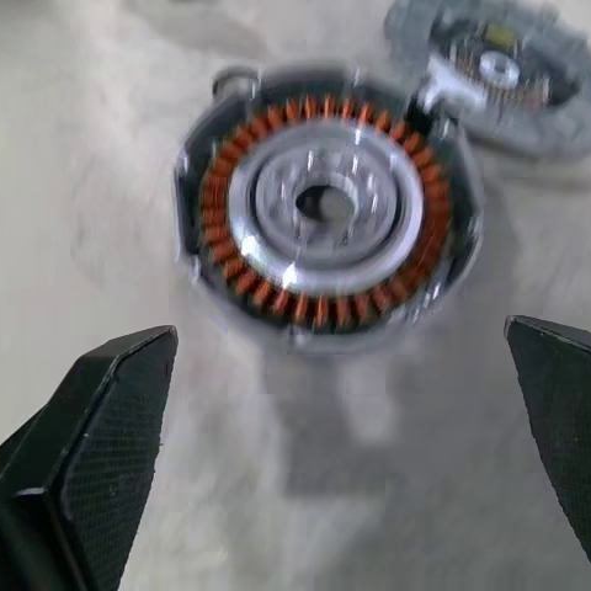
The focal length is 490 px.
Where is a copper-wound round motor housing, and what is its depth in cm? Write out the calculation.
Pixel: (329, 193)
Edges: (176, 209), (480, 209)
Size in the image = 480 - 176 = 304 px
Real size ~ 9.3 cm
Depth = focal length * real size / size in the image = 490 * 9.3 / 304 = 15.0 cm
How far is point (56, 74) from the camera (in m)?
0.196
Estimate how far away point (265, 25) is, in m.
0.206
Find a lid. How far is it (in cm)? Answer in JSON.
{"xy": [550, 97], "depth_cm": 18.4}
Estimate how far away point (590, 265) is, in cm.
17.4
